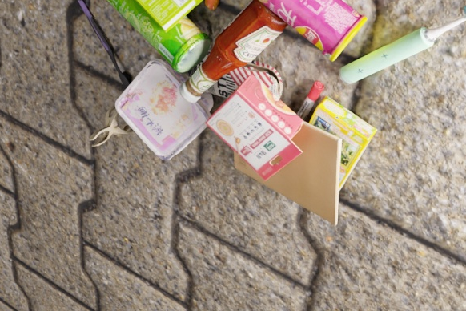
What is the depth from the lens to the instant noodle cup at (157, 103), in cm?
120.8
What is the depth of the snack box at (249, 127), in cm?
106.8
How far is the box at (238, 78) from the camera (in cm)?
110.3
